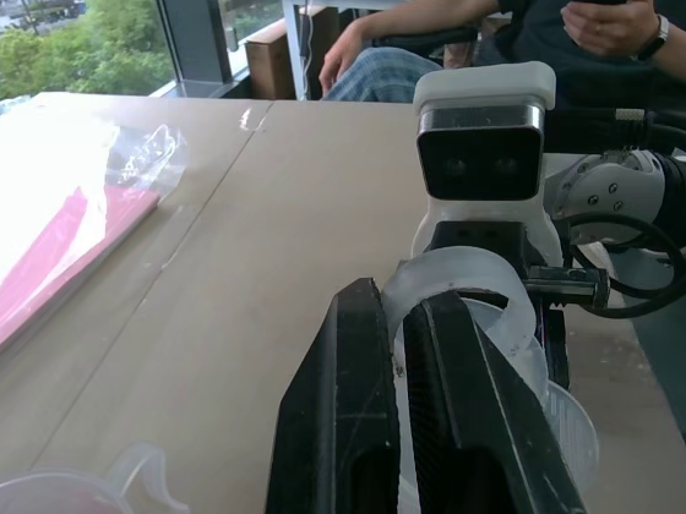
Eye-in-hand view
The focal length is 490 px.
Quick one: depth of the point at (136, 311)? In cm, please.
About 37.2 cm.
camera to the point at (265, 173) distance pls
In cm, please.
About 52.7 cm.
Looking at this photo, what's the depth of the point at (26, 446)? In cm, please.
About 28.6 cm.
